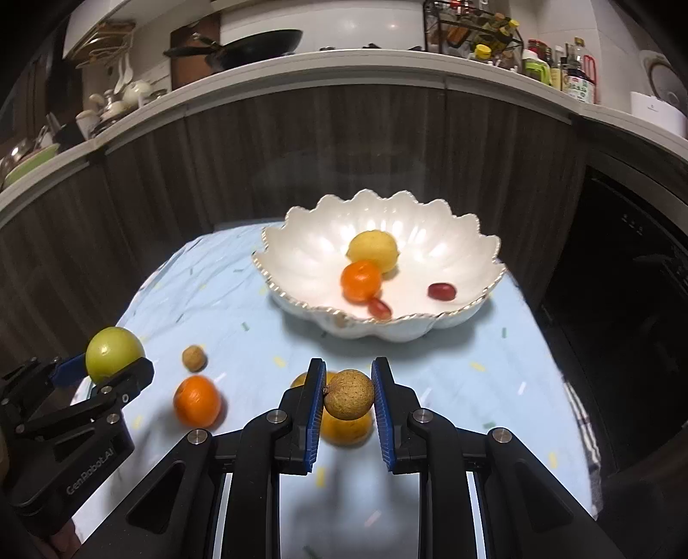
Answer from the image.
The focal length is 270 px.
Quick check: how far is point (327, 170) from the scalloped white bowl at (301, 253) in meters? Format: JSON
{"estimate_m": 0.291}
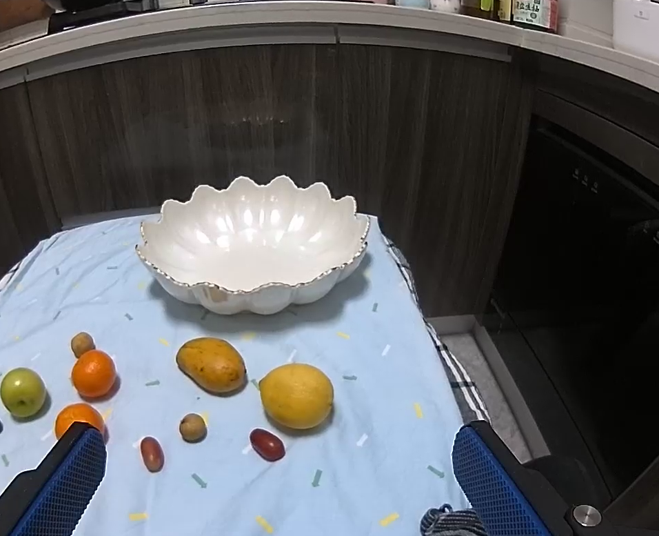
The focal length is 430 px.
Quick check: how far is point (462, 259) from point (205, 7) in meters? Format: JSON
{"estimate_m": 0.769}
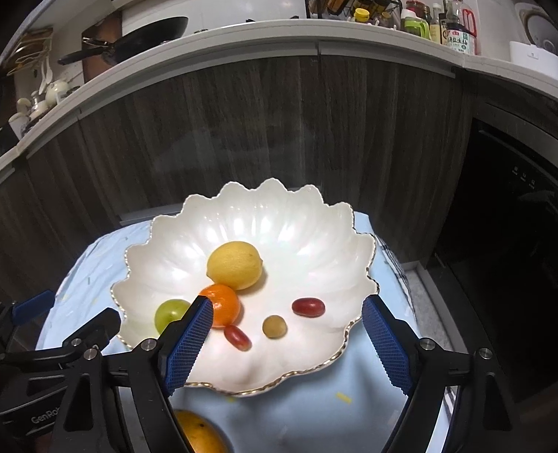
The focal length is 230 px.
Quick check: how far is the bowl at (302, 221) from point (355, 269) in meters? Format: JSON
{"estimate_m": 0.109}
